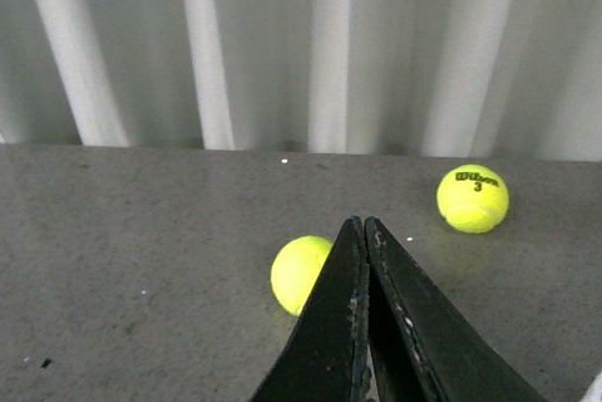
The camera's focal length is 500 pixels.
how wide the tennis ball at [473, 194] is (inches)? A grasp on the tennis ball at [473, 194] requires a jaw opening of about 3 inches.
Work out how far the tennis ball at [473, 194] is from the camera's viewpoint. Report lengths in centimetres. The camera is separated from the tennis ball at [473, 194] by 49 centimetres.
